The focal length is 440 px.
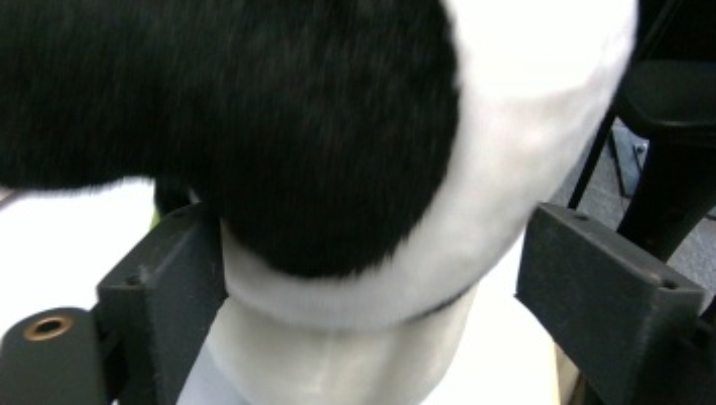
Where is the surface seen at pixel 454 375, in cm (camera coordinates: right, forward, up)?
(5.1, 23.8, -9.2)

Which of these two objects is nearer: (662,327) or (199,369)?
(662,327)

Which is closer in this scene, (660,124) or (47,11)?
(47,11)

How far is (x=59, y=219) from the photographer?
10.43 inches

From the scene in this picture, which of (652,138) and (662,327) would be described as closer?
(662,327)

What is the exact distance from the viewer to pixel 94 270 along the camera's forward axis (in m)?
0.25

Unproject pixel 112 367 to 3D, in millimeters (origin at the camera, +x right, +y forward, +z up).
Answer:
(-37, 64, -25)

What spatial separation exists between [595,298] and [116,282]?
0.08 metres

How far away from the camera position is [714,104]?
0.37 meters

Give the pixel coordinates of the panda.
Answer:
[340, 158]

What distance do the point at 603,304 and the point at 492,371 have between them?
183 millimetres

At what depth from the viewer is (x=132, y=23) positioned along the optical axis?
0.08m

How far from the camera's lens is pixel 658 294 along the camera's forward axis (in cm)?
6.8

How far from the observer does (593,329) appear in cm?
8.0

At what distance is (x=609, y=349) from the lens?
0.08 m

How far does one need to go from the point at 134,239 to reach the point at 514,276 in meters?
0.24

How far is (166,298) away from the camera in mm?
72

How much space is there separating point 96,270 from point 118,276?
0.21 m
